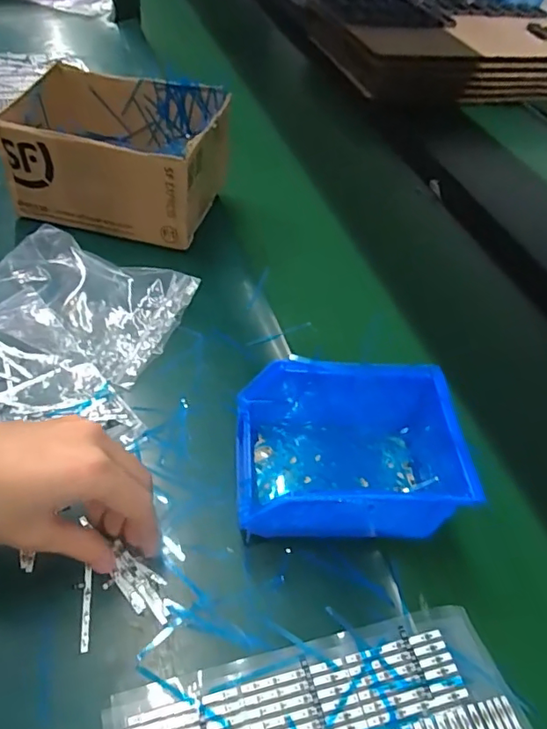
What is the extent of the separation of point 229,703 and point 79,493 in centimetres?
14.3

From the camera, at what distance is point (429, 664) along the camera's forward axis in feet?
0.987

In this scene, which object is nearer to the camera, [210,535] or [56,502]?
[56,502]

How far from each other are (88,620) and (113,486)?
96mm

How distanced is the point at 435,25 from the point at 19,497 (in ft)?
3.760

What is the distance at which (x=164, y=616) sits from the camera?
1.009 ft

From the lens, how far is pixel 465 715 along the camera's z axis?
0.284 meters

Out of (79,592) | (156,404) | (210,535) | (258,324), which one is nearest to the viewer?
(79,592)

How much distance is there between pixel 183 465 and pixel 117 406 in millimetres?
74

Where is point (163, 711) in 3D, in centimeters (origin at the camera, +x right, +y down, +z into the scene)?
(-6.0, 19.0, 27.3)

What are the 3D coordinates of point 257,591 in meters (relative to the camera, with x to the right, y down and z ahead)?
(-0.011, 0.144, 0.324)

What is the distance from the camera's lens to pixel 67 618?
0.300m

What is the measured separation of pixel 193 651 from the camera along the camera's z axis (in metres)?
0.297

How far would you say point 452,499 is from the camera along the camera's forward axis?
30.7 cm

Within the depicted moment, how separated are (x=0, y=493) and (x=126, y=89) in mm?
502

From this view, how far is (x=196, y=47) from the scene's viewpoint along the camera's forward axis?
130.8cm

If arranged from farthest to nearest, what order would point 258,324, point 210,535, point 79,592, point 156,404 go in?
point 258,324
point 156,404
point 210,535
point 79,592

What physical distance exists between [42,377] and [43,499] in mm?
181

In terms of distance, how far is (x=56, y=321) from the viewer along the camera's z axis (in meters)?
0.452

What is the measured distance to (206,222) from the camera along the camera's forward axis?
596 millimetres

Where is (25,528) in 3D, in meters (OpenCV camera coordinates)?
(-0.133, 0.088, 0.269)

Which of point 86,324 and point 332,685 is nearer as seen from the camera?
point 332,685

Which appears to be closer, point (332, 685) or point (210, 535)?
point (332, 685)
